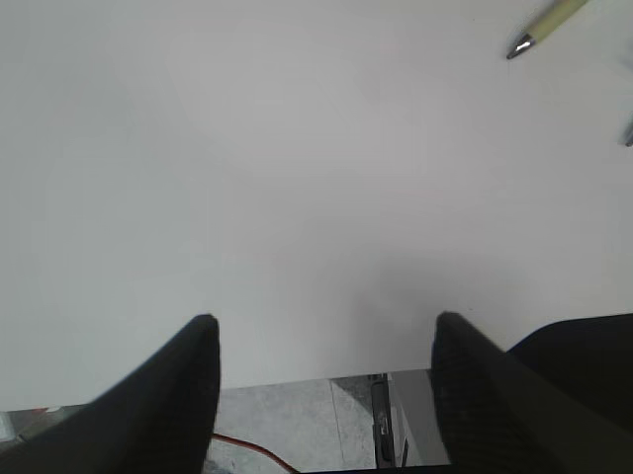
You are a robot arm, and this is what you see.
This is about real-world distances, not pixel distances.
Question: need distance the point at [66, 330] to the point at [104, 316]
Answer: About 1.2 in.

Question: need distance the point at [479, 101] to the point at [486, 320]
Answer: About 5.7 in.

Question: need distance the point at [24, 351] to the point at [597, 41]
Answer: About 17.1 in.

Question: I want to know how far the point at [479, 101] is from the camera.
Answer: I'd estimate 12.1 in.

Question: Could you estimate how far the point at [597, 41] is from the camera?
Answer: 11.8 in.

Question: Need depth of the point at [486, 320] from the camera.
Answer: Maybe 12.9 in.

